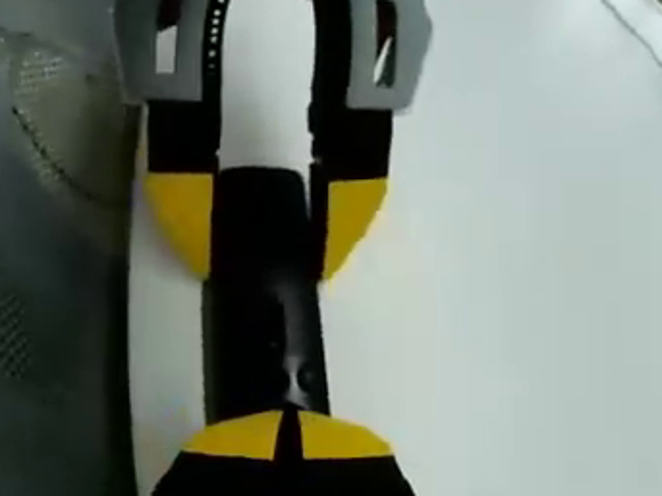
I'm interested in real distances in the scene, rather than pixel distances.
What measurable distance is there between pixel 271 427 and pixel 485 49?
29.2cm

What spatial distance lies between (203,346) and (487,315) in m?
0.122

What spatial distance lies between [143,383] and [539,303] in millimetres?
180

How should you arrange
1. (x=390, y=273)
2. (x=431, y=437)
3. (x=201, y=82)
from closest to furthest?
(x=201, y=82)
(x=431, y=437)
(x=390, y=273)

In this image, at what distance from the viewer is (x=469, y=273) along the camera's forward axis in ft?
0.597

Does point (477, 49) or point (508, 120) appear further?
point (477, 49)

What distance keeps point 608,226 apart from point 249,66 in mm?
244

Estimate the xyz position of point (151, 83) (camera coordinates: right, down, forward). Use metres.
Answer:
(-0.048, -0.045, 0.097)

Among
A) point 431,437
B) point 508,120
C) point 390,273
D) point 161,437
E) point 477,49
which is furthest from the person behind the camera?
point 477,49

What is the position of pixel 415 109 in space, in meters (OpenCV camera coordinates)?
(0.049, -0.077, 0.218)

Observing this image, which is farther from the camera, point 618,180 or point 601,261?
point 618,180

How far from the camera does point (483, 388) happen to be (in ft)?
0.527

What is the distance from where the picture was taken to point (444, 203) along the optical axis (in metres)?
0.195

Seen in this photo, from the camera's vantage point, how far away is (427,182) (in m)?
0.197

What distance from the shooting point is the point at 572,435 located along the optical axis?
0.160 meters

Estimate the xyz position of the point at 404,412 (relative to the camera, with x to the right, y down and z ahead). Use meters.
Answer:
(0.030, 0.064, 0.149)

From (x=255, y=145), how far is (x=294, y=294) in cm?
7.9

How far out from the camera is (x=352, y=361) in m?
0.153

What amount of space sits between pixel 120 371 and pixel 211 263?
5.8 centimetres

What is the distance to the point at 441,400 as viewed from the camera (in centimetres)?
15.5

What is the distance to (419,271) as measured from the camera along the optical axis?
0.577 feet

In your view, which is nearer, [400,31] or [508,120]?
[400,31]

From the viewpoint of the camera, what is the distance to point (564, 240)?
0.207 m
